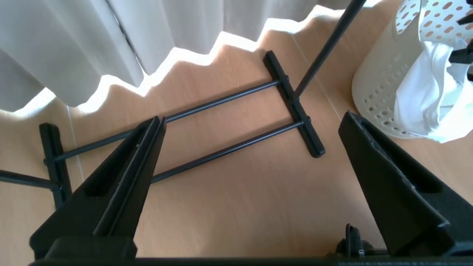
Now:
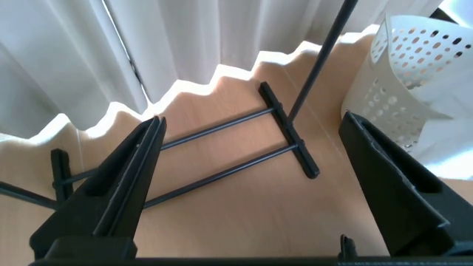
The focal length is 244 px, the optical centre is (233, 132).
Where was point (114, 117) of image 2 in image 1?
[106, 91]
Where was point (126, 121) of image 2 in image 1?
[120, 95]
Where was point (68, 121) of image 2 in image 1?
[55, 96]
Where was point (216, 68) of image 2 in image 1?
[218, 36]
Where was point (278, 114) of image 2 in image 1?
[283, 87]
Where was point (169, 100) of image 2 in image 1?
[166, 71]
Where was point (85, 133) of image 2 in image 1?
[76, 109]
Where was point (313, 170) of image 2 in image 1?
[318, 149]
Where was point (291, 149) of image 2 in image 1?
[296, 127]
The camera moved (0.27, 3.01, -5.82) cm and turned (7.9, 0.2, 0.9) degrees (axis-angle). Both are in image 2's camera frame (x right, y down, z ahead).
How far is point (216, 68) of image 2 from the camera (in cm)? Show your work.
Match in image 1: (218, 36)
Lens distortion: small
Corrected for the turn = (218, 36) rotated by (-7.9, -0.2, -0.9) degrees = (217, 73)
Parallax in y = 73 - 68 = 5 px, too small to triangulate
Depth by eye ≈ 94.2 cm
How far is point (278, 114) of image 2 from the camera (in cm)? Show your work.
Match in image 1: (283, 87)
Lens distortion: small
Corrected for the turn = (283, 87) rotated by (-7.9, -0.2, -0.9) degrees = (281, 120)
Parallax in y = 120 - 114 = 6 px, too small to triangulate
Depth by eye ≈ 90.6 cm
